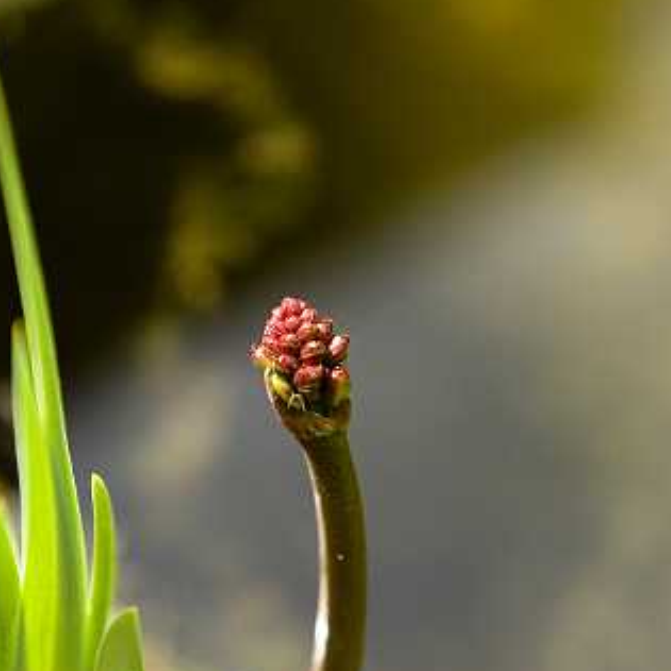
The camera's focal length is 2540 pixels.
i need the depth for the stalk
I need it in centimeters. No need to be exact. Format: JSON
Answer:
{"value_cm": 50}
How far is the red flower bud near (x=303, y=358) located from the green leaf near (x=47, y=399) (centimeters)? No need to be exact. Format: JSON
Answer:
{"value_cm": 7}
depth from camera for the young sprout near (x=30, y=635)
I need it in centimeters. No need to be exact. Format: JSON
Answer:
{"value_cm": 54}
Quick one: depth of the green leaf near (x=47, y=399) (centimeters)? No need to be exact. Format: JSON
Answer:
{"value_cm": 51}
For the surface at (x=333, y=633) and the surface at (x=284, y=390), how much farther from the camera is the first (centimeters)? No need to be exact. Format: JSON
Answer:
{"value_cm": 7}
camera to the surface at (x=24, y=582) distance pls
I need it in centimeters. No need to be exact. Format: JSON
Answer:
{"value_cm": 53}
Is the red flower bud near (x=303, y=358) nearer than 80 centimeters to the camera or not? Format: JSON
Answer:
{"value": true}
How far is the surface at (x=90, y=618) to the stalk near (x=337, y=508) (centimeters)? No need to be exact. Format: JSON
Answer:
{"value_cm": 7}
